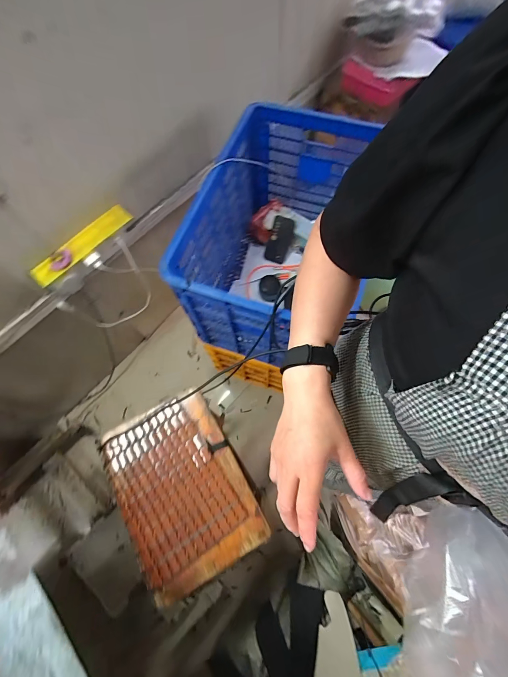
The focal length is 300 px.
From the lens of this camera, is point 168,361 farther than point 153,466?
Yes

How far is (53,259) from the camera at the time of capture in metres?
0.773

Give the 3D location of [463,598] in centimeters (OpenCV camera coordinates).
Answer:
(16.4, 20.4, 23.4)

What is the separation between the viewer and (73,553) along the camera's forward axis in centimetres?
97.5

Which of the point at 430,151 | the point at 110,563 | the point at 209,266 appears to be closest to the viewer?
the point at 430,151

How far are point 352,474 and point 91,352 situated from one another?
1153 mm

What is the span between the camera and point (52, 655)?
370mm

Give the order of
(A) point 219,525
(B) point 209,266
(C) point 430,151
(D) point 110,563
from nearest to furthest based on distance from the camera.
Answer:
(C) point 430,151 < (A) point 219,525 < (B) point 209,266 < (D) point 110,563

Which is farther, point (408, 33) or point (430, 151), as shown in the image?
point (408, 33)

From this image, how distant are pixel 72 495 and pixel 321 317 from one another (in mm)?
1211

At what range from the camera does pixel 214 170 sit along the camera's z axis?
27.63 inches

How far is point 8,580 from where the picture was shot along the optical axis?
1.287ft

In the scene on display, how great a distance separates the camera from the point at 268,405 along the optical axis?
48.83 inches

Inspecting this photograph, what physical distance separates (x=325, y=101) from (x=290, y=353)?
1279 mm

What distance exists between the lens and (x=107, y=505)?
105.7 centimetres

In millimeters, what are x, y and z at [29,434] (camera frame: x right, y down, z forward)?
(-843, 362, 1119)

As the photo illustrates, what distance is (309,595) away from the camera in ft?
2.788

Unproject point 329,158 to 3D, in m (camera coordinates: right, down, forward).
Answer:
(0.220, -0.523, 0.868)

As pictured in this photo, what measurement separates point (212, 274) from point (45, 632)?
2.602ft

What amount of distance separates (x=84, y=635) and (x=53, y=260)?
107.3 centimetres

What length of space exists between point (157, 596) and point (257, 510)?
229mm

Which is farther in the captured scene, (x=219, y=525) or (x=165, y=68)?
(x=165, y=68)

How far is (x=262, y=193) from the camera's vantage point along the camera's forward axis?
102.1 cm
